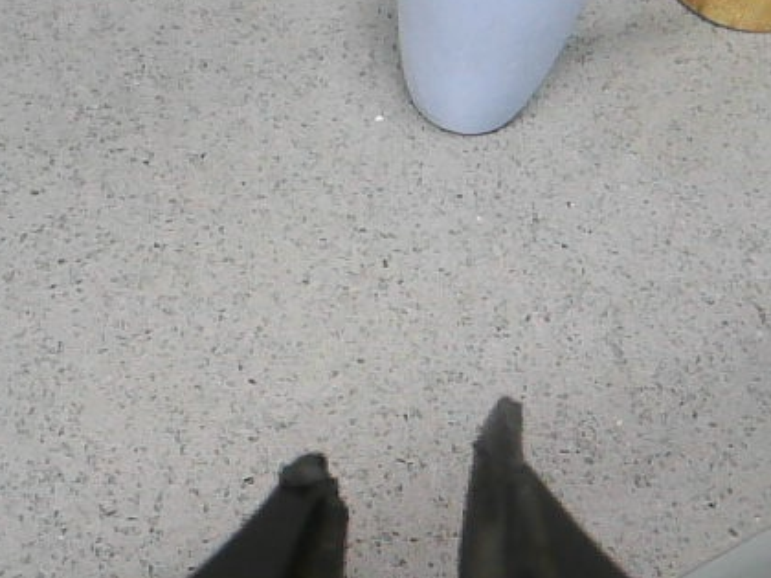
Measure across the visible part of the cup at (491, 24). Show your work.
True size ~ 6.8 cm
Edge pixels: (399, 24), (573, 24)
Size in the image = 573 - 399 = 174 px
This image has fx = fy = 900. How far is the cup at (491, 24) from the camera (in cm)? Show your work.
Depth = focal length * true size / size in the image = 900 * 6.8 / 174 = 35.2 cm
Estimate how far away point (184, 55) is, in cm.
40.4
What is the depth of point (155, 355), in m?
0.339
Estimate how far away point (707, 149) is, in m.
0.412
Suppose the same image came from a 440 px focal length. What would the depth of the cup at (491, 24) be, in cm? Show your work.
Depth = focal length * true size / size in the image = 440 * 6.8 / 174 = 17.2 cm
